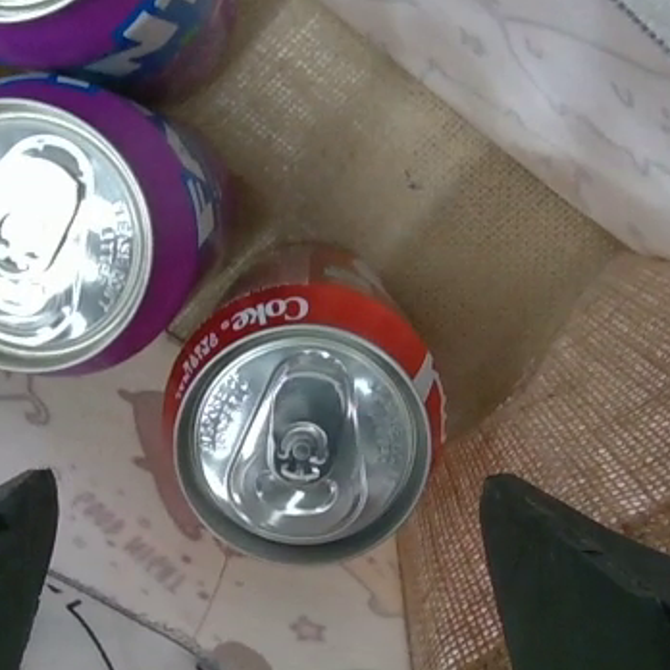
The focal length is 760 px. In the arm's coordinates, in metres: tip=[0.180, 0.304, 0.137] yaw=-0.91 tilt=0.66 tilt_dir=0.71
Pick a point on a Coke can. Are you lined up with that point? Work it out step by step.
Coke can: pixel (303, 397)
Where the gripper would land if lowered straight down: (271, 466)
Error right in the picture ≈ 0.007 m
Error up in the picture ≈ 0.015 m
Picture right, in the arm's axes = (cos(yaw), sin(yaw)) = (cos(-0.91), sin(-0.91)) = (0.614, -0.790)
Picture up, in the arm's axes = (-sin(yaw), cos(yaw)) = (0.790, 0.614)
Move = error right × picture right + error up × picture up = 0.007 × (0.614, -0.790) + 0.015 × (0.790, 0.614) = (0.016, 0.004) m
Goal = tip + move = (0.180, 0.304) + (0.016, 0.004) = (0.196, 0.308) m
Length of the move = √(0.016² + 0.004²) = 0.016 m
Lined up (within 0.02 m)? 0.016 < 0.02, so yes
